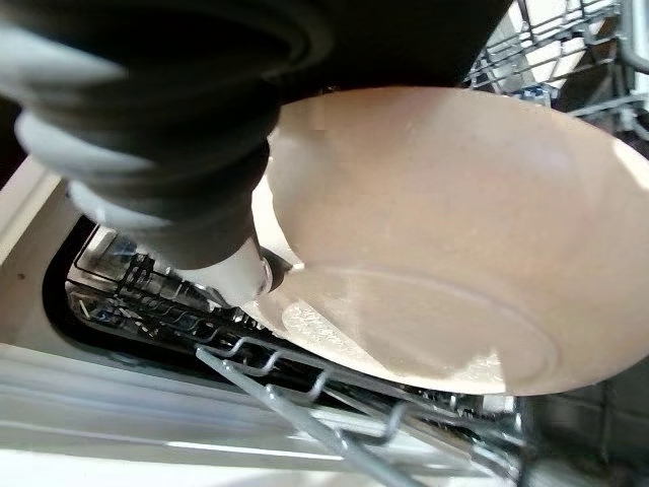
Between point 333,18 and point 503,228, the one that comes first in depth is point 333,18.
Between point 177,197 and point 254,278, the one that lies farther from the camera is point 254,278.
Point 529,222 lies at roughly 4 inches from the camera.
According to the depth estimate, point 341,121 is 3 inches from the camera.
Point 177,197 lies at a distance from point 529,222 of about 4 inches.
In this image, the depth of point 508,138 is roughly 3 inches.
